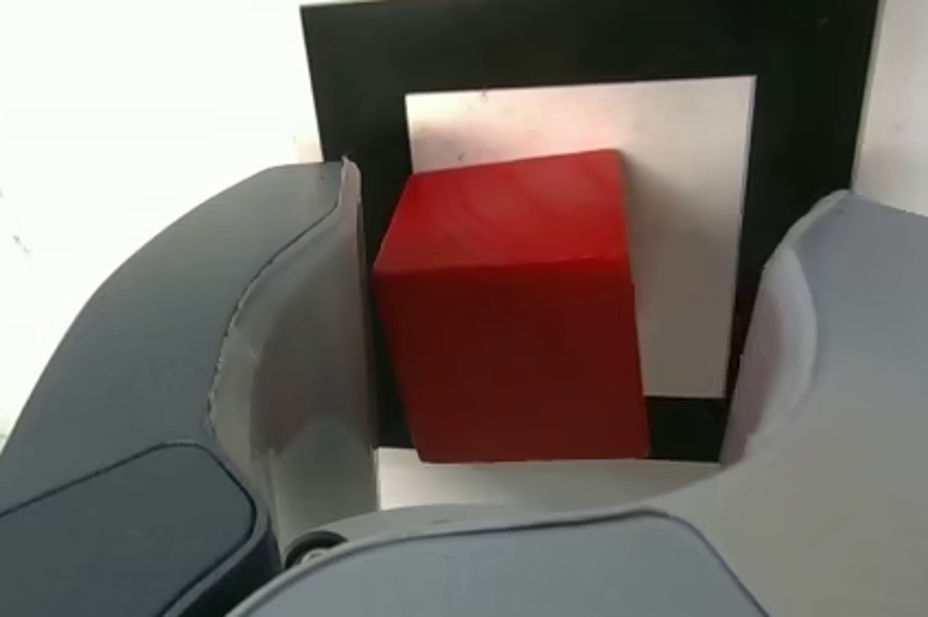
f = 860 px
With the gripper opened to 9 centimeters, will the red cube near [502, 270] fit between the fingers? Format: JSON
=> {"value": true}
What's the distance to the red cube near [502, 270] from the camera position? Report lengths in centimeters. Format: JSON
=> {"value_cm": 12.5}
